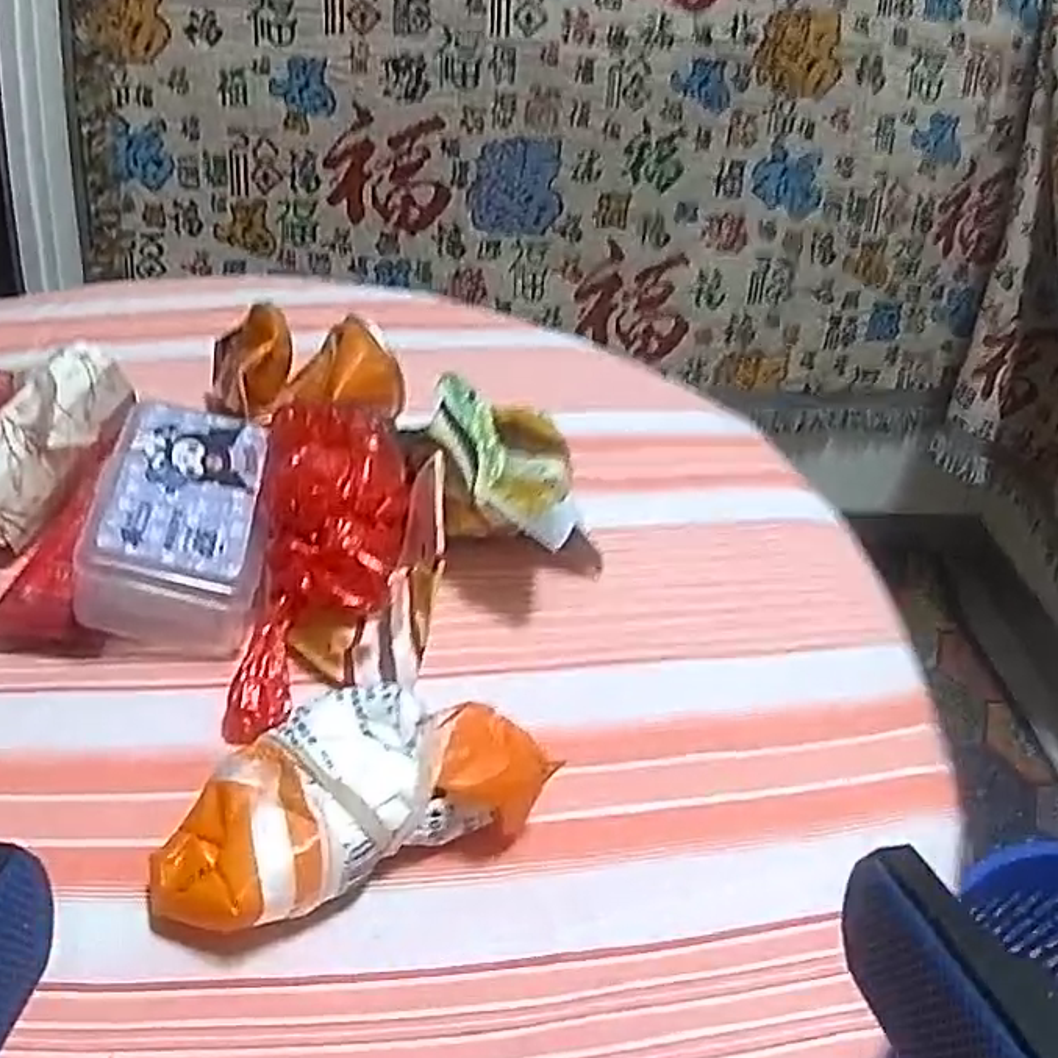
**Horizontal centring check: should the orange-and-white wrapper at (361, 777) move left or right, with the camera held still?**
right

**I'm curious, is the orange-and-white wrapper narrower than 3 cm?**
Nope

